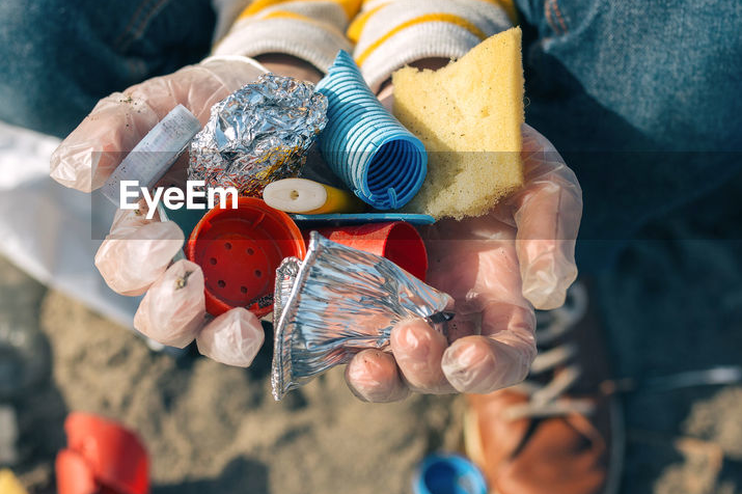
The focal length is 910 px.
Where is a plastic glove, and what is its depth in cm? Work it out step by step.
Location: (158, 239)
Edge pixels: (139, 84), (180, 345)
Size in pixels = √((180 − 139)² + (345 − 84)²) = 264 px
Real size ≈ 7.8 cm
Distance from the camera = focal length × real size ÷ size in pixels = 910 × 7.8 ÷ 264 = 26.9 cm
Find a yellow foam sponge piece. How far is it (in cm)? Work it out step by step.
Location: (466, 126)
Edge pixels: (455, 216), (485, 39)
Size in pixels = √((485 − 455)² + (216 − 39)²) = 180 px
Real size ≈ 5.7 cm
Distance from the camera = focal length × real size ÷ size in pixels = 910 × 5.7 ÷ 180 = 28.8 cm
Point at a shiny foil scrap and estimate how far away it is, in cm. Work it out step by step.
Location: (341, 309)
Edge pixels: (274, 339), (417, 278)
Size in pixels = √((417 − 274)² + (339 − 278)²) = 155 px
Real size ≈ 4.7 cm
Distance from the camera = focal length × real size ÷ size in pixels = 910 × 4.7 ÷ 155 = 27.6 cm
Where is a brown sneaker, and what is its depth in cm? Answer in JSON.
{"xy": [552, 436], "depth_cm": 44.0}
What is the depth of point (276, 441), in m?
0.45
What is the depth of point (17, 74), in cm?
36.8
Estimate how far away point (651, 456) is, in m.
0.45
